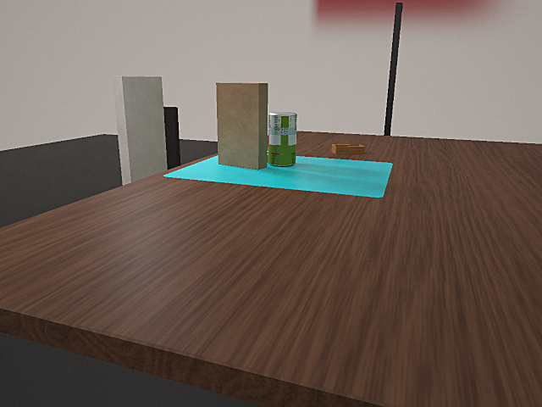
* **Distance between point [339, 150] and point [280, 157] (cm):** 25
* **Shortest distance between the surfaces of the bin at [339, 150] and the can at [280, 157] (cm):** 18
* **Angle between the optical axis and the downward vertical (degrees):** 73
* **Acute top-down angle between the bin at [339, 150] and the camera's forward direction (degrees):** 83
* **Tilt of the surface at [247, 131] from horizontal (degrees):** 90
